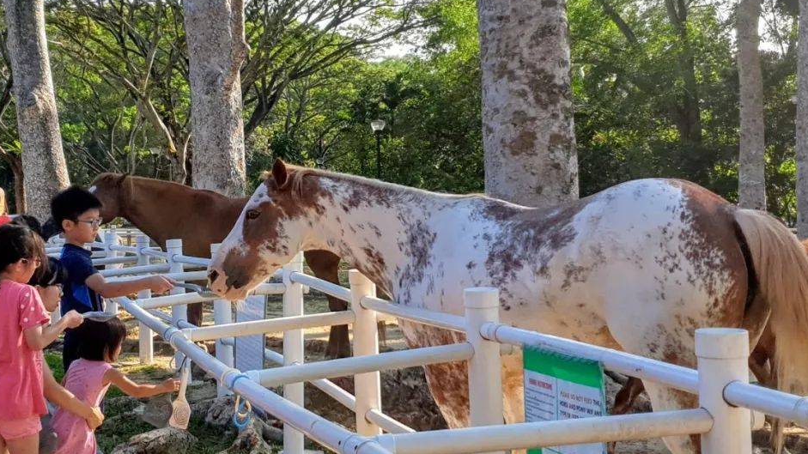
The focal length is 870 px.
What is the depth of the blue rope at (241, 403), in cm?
347.5
